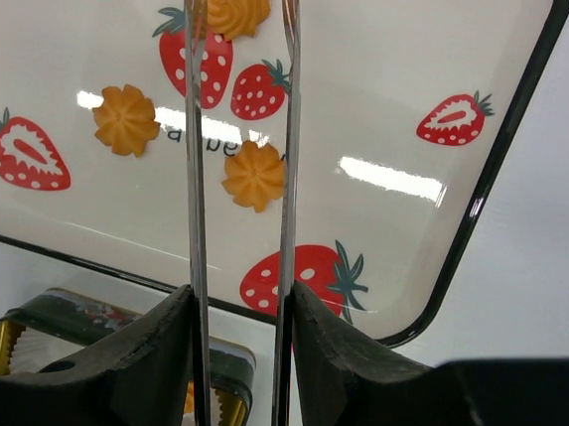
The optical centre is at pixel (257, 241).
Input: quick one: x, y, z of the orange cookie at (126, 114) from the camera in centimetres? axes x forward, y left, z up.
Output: (25.2, 8.4, 8.2)
